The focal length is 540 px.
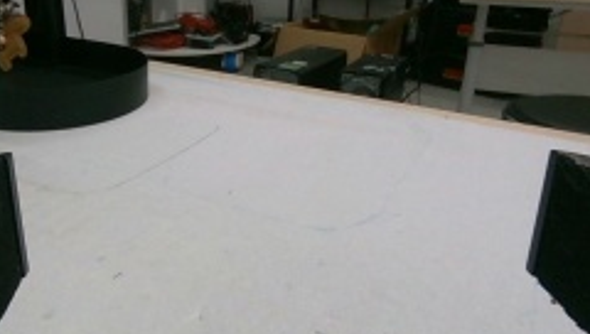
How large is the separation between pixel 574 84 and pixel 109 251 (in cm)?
190.4

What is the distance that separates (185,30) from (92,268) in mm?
3297

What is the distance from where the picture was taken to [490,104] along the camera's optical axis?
2040 mm

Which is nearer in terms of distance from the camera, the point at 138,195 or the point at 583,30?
the point at 138,195

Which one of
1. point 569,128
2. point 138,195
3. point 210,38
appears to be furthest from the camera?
point 210,38

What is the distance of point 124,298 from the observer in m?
0.20

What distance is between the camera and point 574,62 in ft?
5.97

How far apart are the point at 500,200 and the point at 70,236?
216 mm

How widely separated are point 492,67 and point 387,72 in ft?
1.12

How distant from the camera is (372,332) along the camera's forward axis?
0.636 feet

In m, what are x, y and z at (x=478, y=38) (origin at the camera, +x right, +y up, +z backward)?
(0.565, 0.407, -1.762)

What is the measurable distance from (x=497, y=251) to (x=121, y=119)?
0.26 metres

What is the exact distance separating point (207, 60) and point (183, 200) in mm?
3133

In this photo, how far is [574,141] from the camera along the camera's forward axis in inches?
15.06

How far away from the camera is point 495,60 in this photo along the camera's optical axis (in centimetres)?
187.6

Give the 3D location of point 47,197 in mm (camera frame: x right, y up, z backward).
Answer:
(-129, -16, -266)

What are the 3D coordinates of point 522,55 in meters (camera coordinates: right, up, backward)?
(0.731, 0.367, -1.851)

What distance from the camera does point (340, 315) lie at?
201 mm

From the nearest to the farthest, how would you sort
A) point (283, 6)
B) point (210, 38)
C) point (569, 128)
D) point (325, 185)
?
point (325, 185) → point (569, 128) → point (210, 38) → point (283, 6)

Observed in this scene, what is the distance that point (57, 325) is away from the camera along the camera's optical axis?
182 millimetres

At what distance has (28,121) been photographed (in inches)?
13.56

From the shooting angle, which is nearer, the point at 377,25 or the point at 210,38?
the point at 377,25

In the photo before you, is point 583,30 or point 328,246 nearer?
point 328,246
